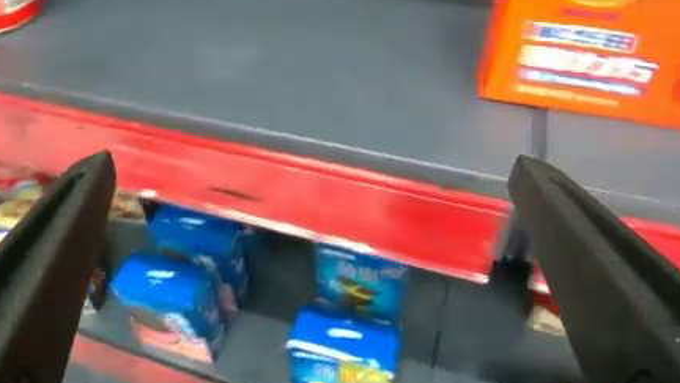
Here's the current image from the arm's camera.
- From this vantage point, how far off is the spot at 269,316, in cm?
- About 62.7 cm.
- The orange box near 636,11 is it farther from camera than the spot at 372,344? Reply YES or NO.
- NO.
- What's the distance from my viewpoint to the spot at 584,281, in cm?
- About 9.9 cm.
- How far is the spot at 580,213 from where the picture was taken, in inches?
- About 4.2 in.
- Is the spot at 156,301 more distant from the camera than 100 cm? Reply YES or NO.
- NO.
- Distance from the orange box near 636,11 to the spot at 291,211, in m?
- About 0.171 m.
